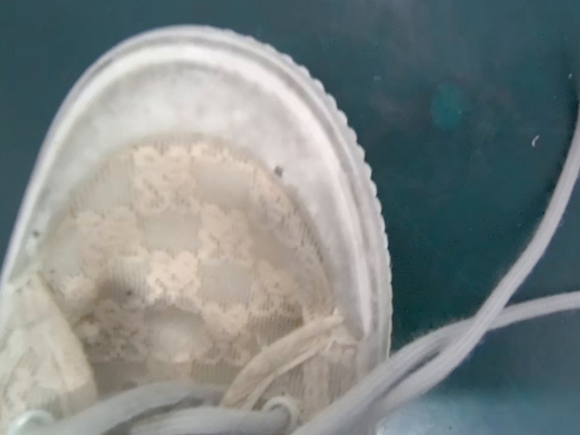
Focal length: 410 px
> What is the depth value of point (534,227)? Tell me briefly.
The range from the camera to point (534,227) is 5.3in.
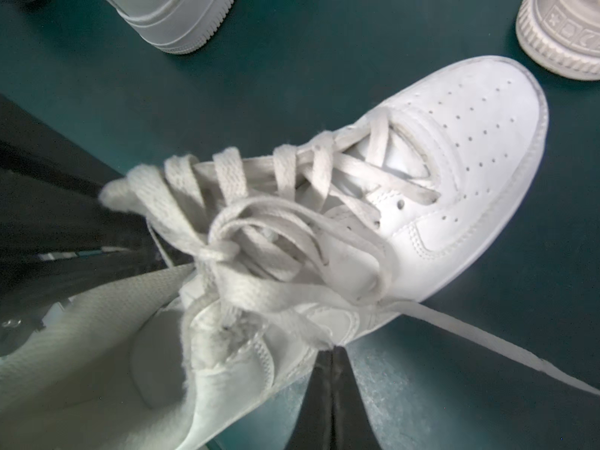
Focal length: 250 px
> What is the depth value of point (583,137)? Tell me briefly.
The range from the camera to point (583,137) is 5.8in.
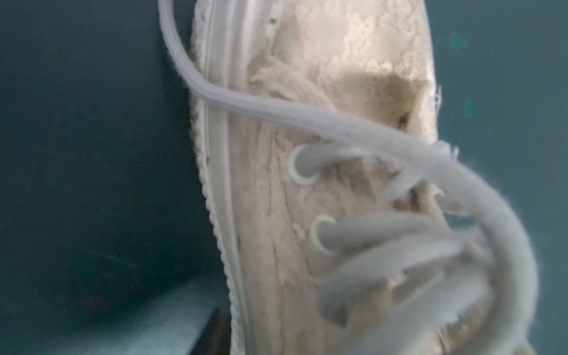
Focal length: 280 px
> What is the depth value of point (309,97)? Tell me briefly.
The range from the camera to point (309,97) is 3.2in.
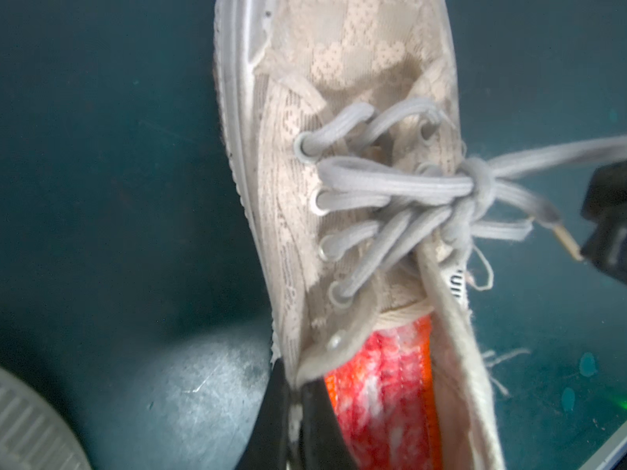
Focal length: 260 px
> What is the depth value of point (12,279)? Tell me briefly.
The range from the camera to point (12,279) is 3.7in.
